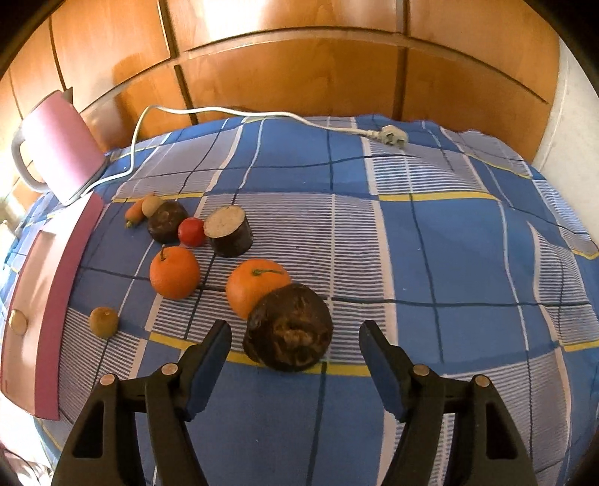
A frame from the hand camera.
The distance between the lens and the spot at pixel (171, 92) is 303 millimetres.
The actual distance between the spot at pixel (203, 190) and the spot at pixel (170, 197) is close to 44 millimetres.
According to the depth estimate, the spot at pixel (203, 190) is 227 millimetres from the camera.
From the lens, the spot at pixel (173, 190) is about 235 millimetres away.
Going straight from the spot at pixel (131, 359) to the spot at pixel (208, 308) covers 75 millimetres.
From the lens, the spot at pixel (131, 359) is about 125 millimetres away.
